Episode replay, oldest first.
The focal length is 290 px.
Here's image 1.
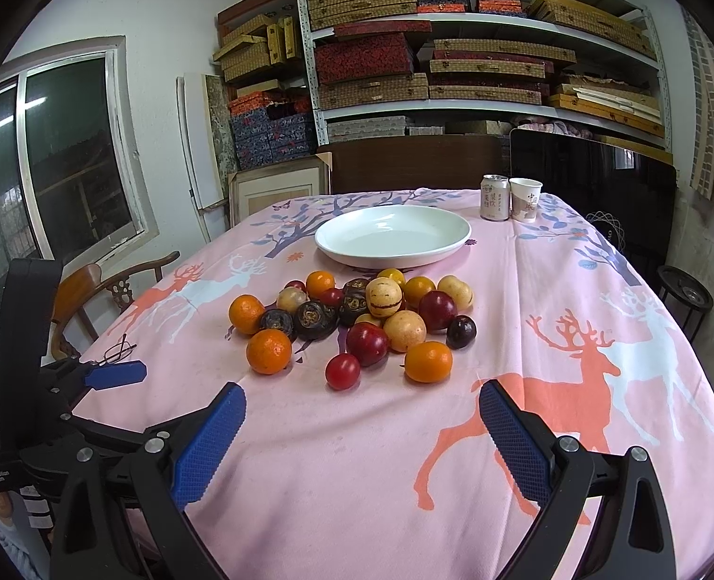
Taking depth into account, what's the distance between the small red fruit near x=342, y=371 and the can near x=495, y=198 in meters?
0.482
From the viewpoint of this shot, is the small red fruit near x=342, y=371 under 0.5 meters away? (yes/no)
yes
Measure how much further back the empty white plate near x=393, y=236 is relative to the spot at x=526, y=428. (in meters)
0.436
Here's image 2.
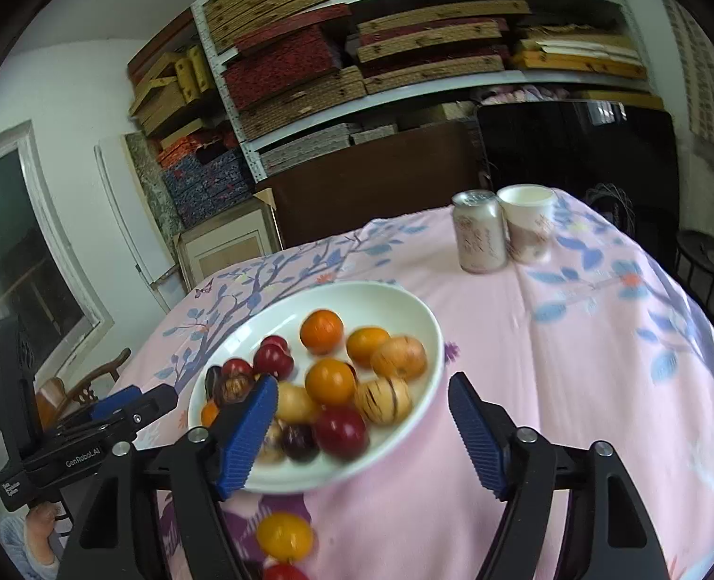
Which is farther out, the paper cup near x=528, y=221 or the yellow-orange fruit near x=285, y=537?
paper cup
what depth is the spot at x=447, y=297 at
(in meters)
0.323
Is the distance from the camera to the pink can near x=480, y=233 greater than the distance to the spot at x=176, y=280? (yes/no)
no
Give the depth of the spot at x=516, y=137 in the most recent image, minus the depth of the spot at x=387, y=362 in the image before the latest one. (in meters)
0.516
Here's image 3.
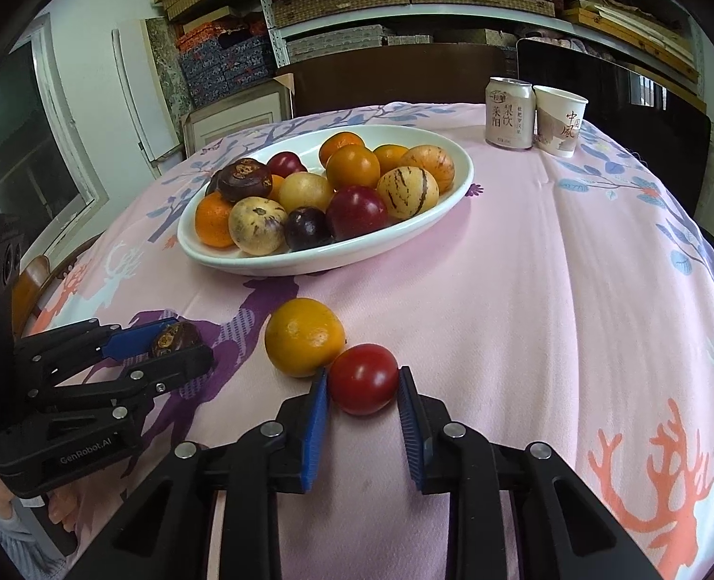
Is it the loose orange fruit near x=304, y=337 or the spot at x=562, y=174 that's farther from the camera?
spot at x=562, y=174
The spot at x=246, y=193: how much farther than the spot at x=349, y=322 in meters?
0.027
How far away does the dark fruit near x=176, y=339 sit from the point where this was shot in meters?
0.143
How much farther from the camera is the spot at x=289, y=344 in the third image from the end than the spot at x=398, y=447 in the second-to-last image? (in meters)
0.077
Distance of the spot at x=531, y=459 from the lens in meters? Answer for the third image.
0.058
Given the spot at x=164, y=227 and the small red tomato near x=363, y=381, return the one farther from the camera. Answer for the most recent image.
spot at x=164, y=227
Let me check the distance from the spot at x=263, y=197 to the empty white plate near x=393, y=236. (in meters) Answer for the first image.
1.225
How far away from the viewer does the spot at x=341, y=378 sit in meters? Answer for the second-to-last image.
0.201
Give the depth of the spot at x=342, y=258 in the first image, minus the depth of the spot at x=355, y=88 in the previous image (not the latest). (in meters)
-0.495
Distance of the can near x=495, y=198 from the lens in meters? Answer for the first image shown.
0.522
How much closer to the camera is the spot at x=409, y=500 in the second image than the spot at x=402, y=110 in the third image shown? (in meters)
0.285
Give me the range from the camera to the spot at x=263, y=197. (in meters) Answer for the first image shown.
1.498
